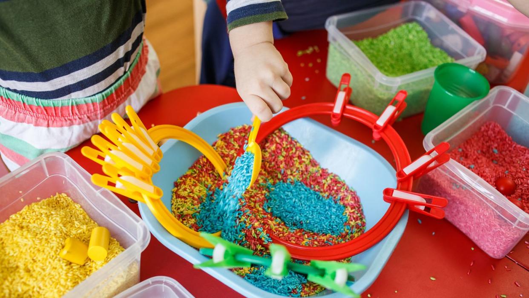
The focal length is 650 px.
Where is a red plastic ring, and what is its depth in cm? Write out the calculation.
Location: (393, 206)
Endpoints: (332, 103), (358, 253)
Apparent size = sqrt((358 - 332)^2 + (253 - 103)^2) = 152 px
Physical size: about 17.1 cm
Depth = focal length * physical size / apparent size = 650 * 17.1 / 152 = 73.1 cm
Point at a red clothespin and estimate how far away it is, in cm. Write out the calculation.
Location: (418, 202)
Endpoints: (383, 192), (444, 210)
Apparent size = sqrt((444 - 383)^2 + (210 - 192)^2) = 64 px
Physical size: about 7.1 cm
Depth = focal length * physical size / apparent size = 650 * 7.1 / 64 = 72.1 cm
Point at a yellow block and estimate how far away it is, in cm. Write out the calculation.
Location: (99, 243)
Endpoints: (96, 260), (102, 227)
Apparent size = sqrt((102 - 96)^2 + (260 - 227)^2) = 34 px
Physical size: about 3.5 cm
Depth = focal length * physical size / apparent size = 650 * 3.5 / 34 = 66.9 cm
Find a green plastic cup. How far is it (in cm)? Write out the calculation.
Location: (452, 93)
Endpoints: (421, 128), (475, 70)
Apparent size = sqrt((475 - 421)^2 + (128 - 70)^2) = 79 px
Physical size: about 10.7 cm
Depth = focal length * physical size / apparent size = 650 * 10.7 / 79 = 88.0 cm
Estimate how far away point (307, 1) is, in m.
0.987
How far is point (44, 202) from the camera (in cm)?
71.2
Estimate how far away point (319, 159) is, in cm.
82.8
